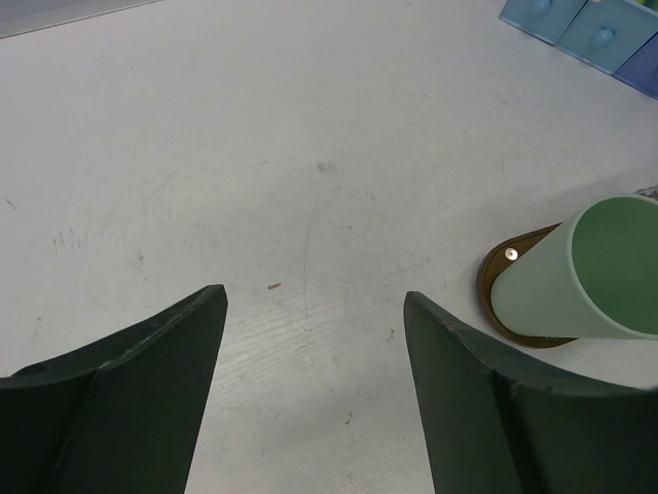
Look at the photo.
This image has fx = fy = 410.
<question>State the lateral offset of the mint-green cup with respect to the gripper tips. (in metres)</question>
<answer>right by 0.210</answer>
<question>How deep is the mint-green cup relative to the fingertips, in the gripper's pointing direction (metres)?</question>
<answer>0.096</answer>
